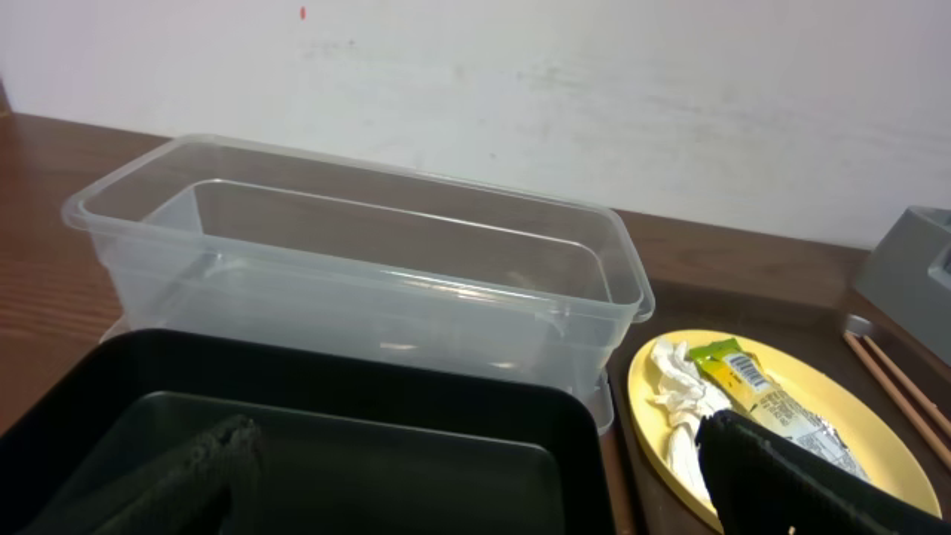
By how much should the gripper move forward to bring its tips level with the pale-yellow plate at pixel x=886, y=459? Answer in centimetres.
15.5 centimeters
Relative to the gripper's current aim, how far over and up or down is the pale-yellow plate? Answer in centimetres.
right: 26.6 centimeters, down: 17.7 centimeters
